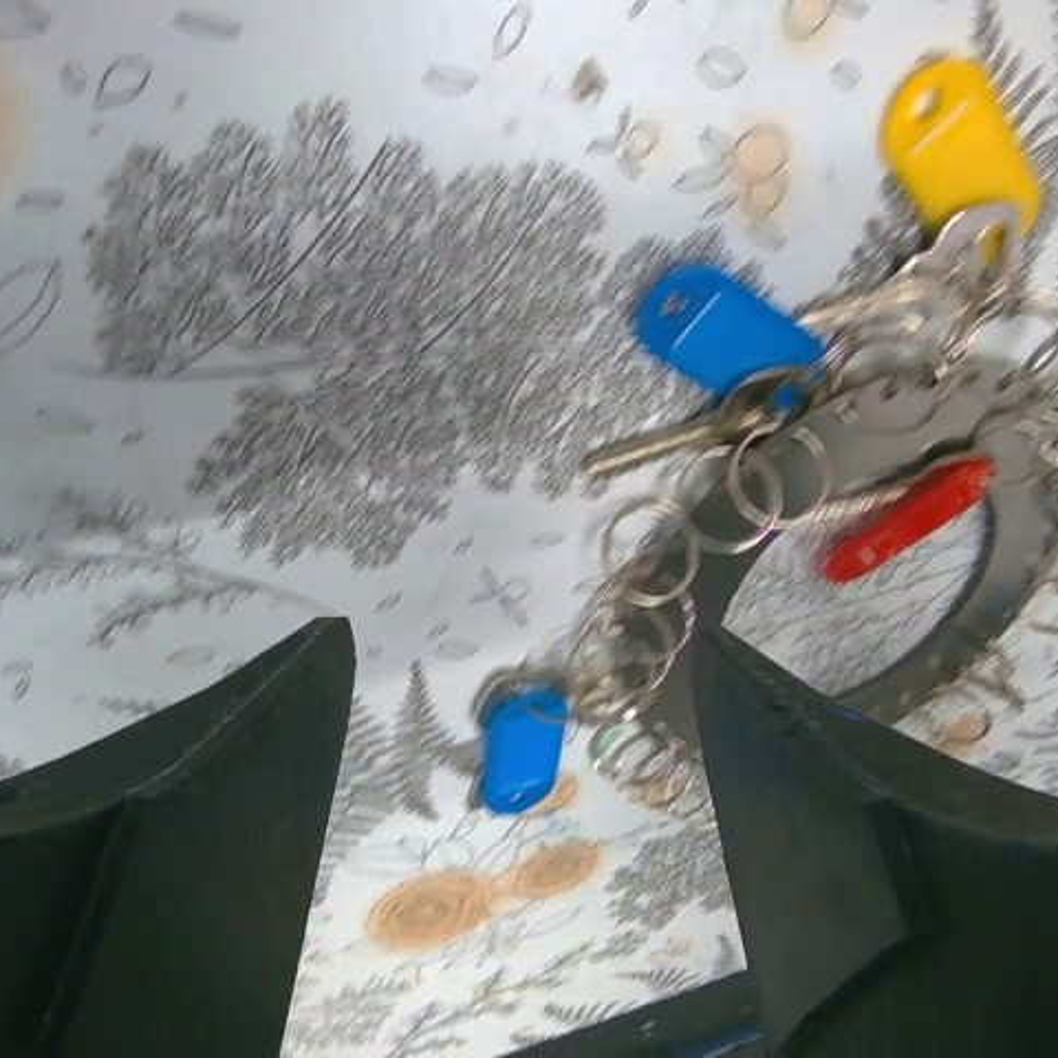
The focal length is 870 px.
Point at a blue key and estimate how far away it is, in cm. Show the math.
Position in the image: (721, 333)
Opposite edges: (694, 381), (757, 291)
Span in the image = √((757 - 694)² + (381 - 291)²) = 110 px
Physical span ≈ 2.1 cm
Depth = focal length × physical span / span in the image = 870 × 2.1 / 110 = 16.6 cm
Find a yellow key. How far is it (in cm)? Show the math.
Position in the image: (959, 137)
Opposite edges: (900, 185), (1014, 127)
Span in the image = √((1014 - 900)² + (185 - 127)²) = 128 px
Physical span ≈ 2.5 cm
Depth = focal length × physical span / span in the image = 870 × 2.5 / 128 = 17.0 cm
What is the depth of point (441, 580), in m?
0.195
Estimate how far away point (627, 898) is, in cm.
29.8
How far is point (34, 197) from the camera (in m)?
0.130
